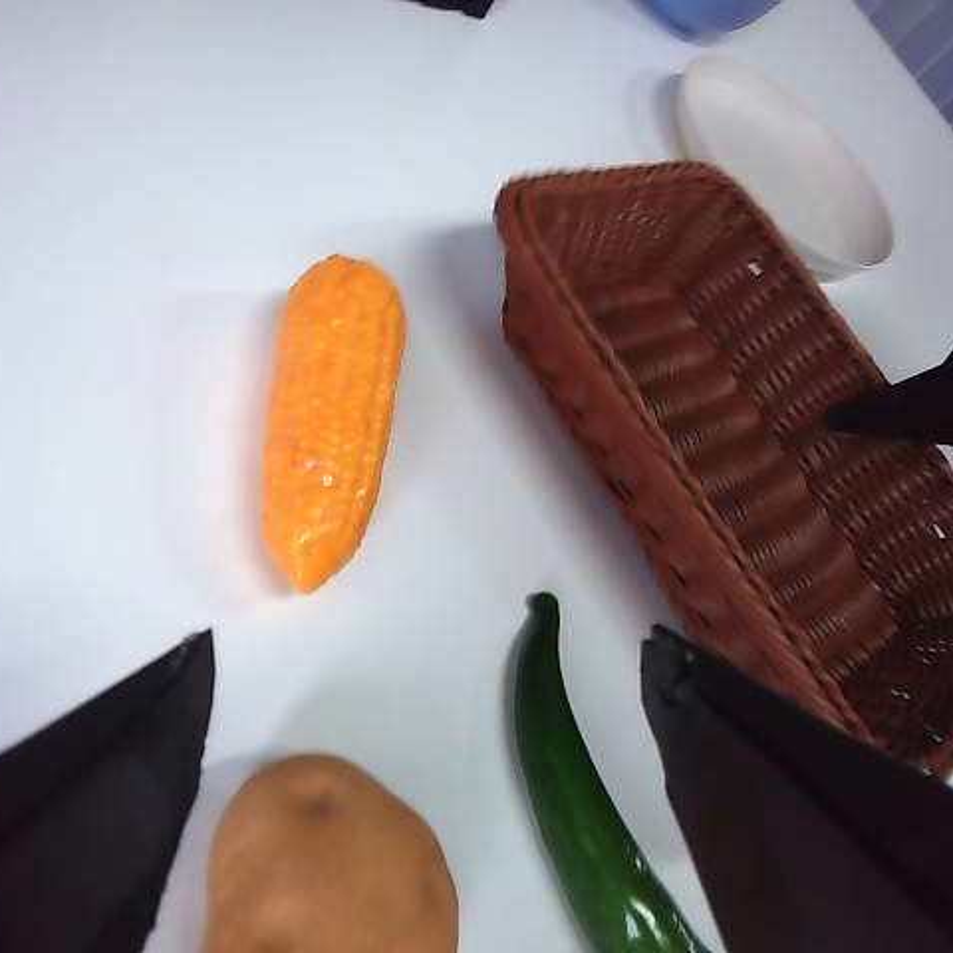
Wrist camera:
Input: In which vertical direction within the image would the gripper move toward the green cucumber?
A. up
B. down
Output: B. down
Input: Would getting the potato to the basket at pixel 713,457 involve moving it closer to the camera or farther from the camera?
A. closer
B. farther
Output: B. farther
Input: Hey, is the corn more than 10 cm away from the gripper's fingertips if you measure in a straight line?
A. Yes
B. No
Output: A. Yes
Input: Looking at this image, would you say the green cucumber sits to the right of the gripper?
A. Yes
B. No
Output: A. Yes
